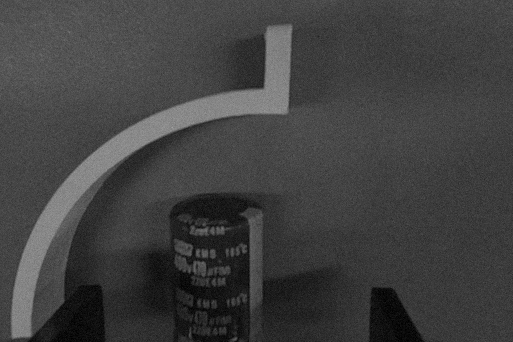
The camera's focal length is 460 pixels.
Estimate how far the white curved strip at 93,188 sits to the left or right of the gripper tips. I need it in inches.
left by 1.7 inches
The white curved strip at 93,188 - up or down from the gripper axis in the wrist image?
up
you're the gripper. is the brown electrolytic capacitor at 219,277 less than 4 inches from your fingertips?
yes
